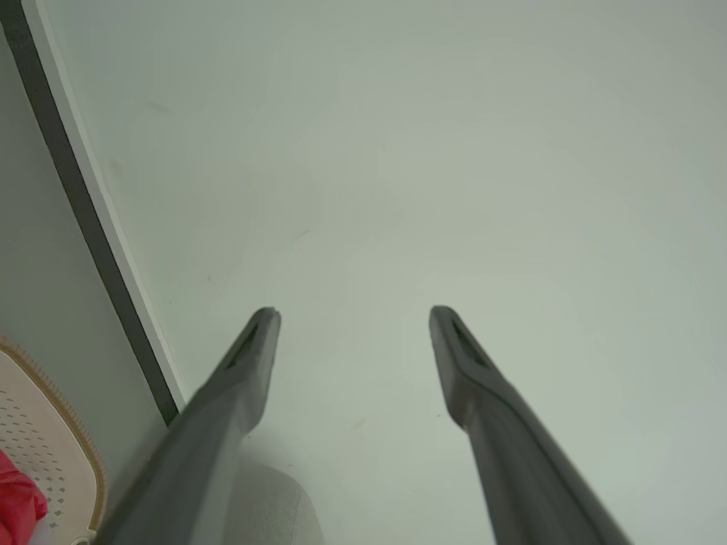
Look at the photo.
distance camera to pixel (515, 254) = 59.9 centimetres
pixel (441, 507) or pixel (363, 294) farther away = pixel (441, 507)
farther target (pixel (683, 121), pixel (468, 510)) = pixel (468, 510)
